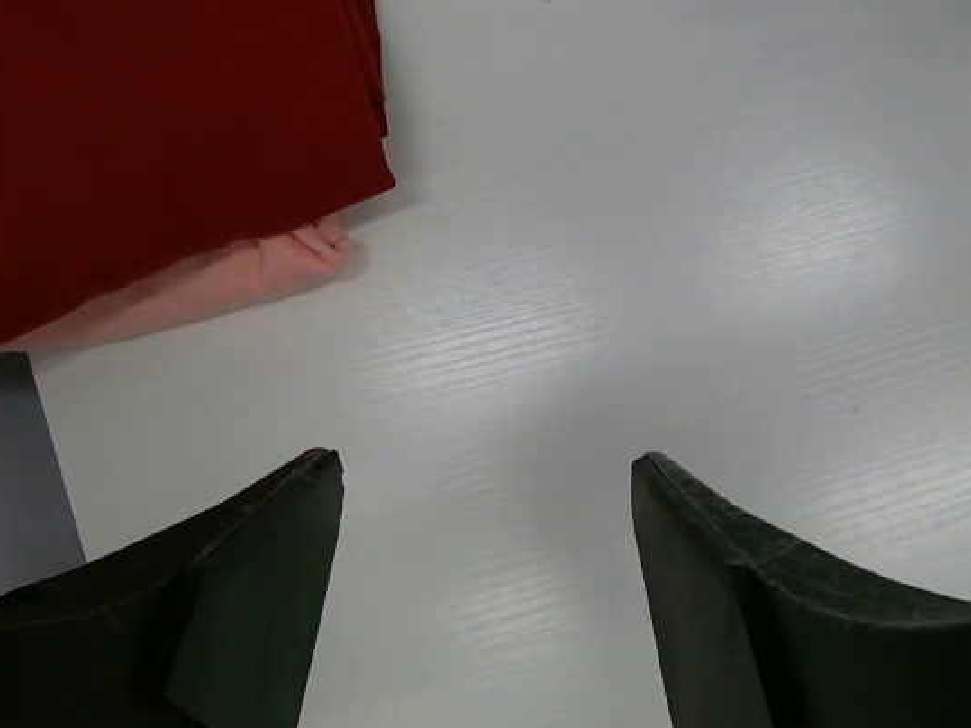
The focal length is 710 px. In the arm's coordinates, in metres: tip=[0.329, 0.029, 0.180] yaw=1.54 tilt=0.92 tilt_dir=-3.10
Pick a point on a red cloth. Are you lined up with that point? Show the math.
Red cloth: at (150, 105)
Where the gripper would land if it went straight down: (534, 430)
Offset right in the picture ≈ -0.139 m
Offset up in the picture ≈ 0.125 m
Picture right, in the arm's axes = (cos(yaw), sin(yaw)) = (cos(1.54), sin(1.54)) = (0.031, 1.000)
Picture up, in the arm's axes = (-sin(yaw), cos(yaw)) = (-1.000, 0.031)
Move = offset right × picture right + offset up × picture up = -0.139 × (0.031, 1.000) + 0.125 × (-1.000, 0.031) = (-0.129, -0.135) m
Goal = tip + move = (0.329, 0.029) + (-0.129, -0.135) = (0.200, -0.106) m
Distance to move = √((-0.129)² + (-0.135)²) = 0.187 m
Lined up (within 0.02 m)? 0.187 ≥ 0.02, so no
